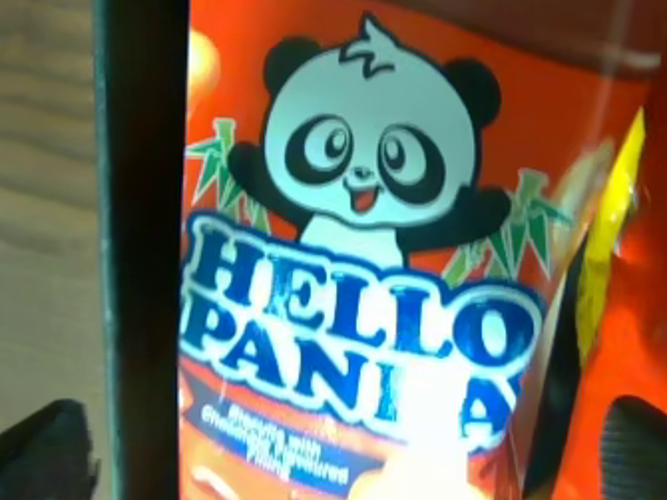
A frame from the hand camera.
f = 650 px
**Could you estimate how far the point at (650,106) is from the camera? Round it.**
~4 in

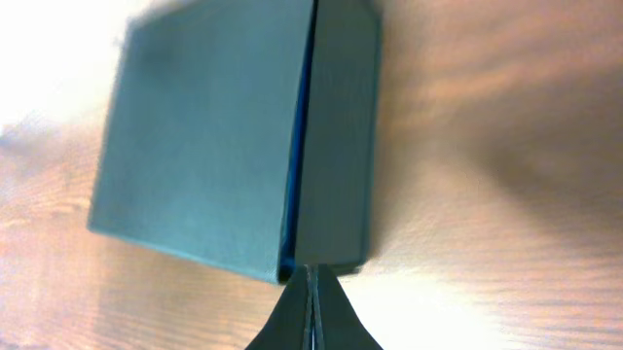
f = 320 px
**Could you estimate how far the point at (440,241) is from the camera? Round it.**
~7 in

